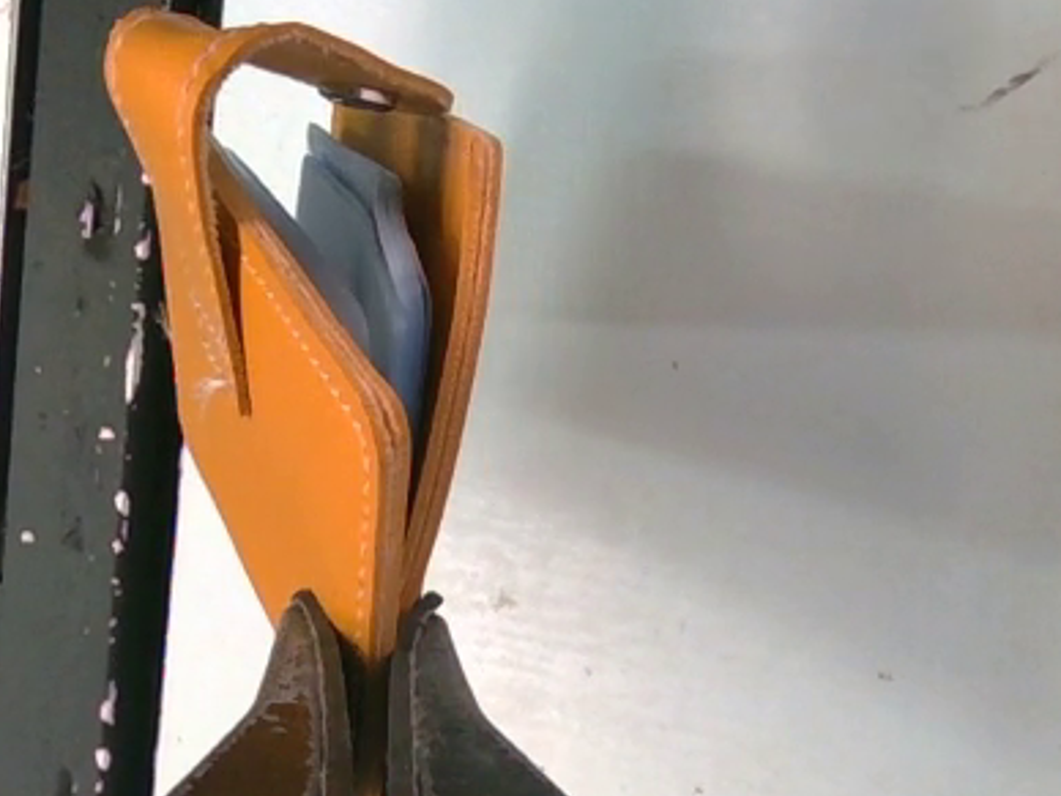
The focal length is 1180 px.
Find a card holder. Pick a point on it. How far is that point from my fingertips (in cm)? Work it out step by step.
Where the fingertips would meet: at (371, 638), depth ≈ 14.9 cm
Card holder: at (321, 469), depth ≈ 12.4 cm
Forward = object depth - fingertip depth = 12.4 - 14.9 = -2.5 cm
Right of the fingertips ≈ -0.5 cm
Down from the fingertips ≈ -2.1 cm
Straight-line distance = sqrt(forward^2 + right^2 + down^2) = sqrt((-2.5)^2 + (-0.5)^2 + (-2.1)^2) = 3.3 cm
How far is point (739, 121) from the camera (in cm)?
22.2
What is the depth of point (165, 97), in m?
0.13
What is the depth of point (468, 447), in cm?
25.2
